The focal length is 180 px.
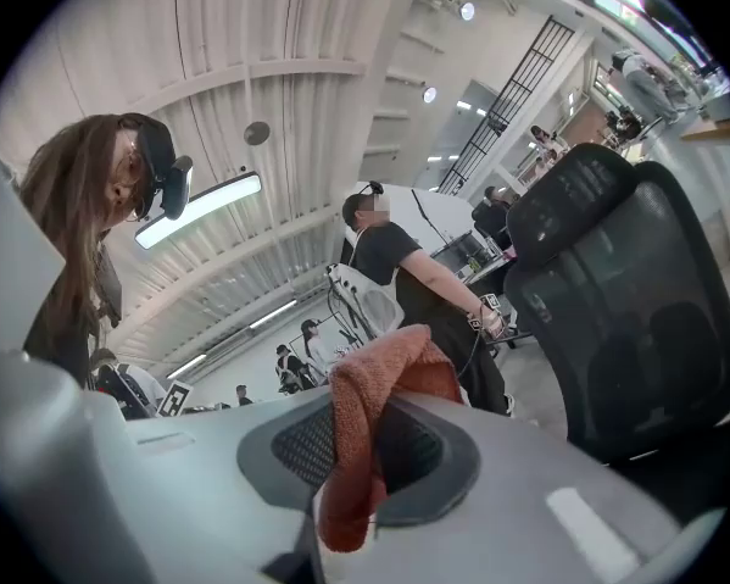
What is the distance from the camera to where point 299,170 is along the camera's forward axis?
6.469 feet

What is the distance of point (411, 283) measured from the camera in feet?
2.398

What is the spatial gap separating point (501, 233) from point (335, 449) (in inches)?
108.39

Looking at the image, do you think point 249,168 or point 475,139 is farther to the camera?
point 475,139

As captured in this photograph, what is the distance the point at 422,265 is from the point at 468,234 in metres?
2.920

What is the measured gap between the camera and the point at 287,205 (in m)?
2.360

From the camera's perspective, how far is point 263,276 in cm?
338.3

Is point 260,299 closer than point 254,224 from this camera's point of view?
No

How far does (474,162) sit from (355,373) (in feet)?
26.040

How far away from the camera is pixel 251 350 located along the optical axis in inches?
177.98

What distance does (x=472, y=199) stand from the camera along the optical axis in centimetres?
595.6

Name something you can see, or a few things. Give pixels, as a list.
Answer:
- terry cloth (383, 366)

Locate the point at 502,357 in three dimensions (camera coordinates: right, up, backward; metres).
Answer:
(1.350, -0.638, -1.500)

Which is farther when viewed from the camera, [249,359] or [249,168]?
[249,359]

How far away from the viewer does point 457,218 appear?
12.382 feet

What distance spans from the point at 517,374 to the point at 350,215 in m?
1.709

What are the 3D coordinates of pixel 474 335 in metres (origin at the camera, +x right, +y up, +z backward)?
(0.444, -0.176, -0.672)

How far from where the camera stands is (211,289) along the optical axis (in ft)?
8.615
